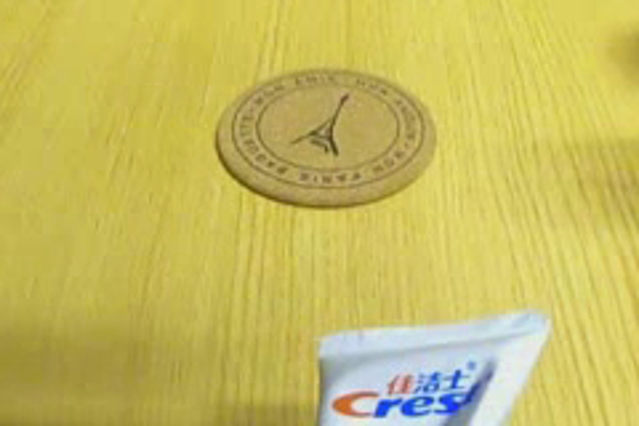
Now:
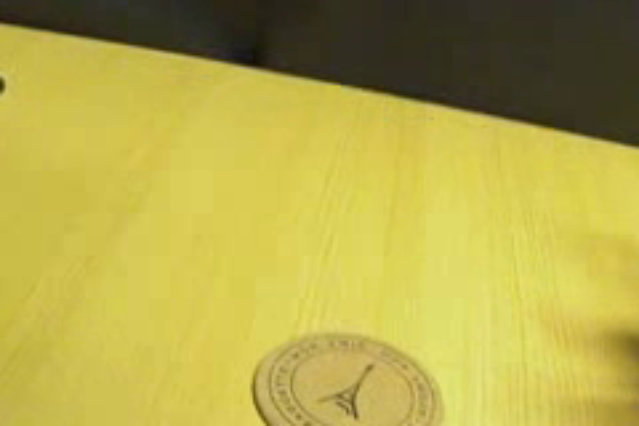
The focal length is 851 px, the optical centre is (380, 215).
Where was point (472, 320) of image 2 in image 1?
[455, 48]
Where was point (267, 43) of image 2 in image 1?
out of view
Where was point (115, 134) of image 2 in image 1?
out of view
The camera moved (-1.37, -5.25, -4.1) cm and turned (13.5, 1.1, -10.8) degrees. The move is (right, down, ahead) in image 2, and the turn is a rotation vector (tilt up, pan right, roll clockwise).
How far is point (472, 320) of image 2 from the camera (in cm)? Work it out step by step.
In image 1: (455, 48)
Lens distortion: too large to triangulate
Depth by eye ≈ 45.5 cm
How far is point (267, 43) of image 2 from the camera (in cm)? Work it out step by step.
In image 1: out of view, so can't triangulate
Depth by eye ≈ 66.5 cm
